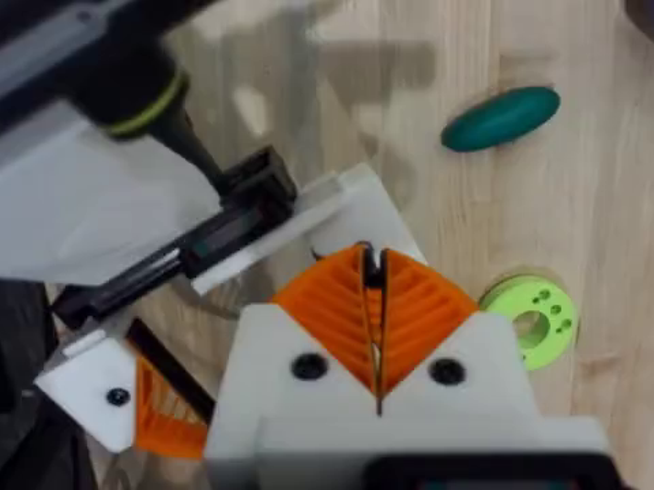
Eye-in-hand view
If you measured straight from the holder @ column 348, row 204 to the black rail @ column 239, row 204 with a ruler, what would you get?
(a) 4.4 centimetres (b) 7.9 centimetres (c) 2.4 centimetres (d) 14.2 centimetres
a

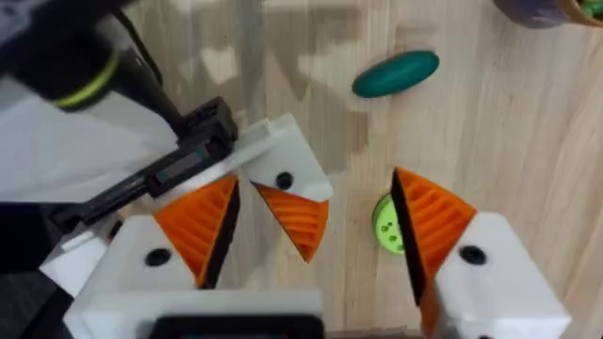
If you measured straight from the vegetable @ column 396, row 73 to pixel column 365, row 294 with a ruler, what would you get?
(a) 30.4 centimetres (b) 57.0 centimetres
a

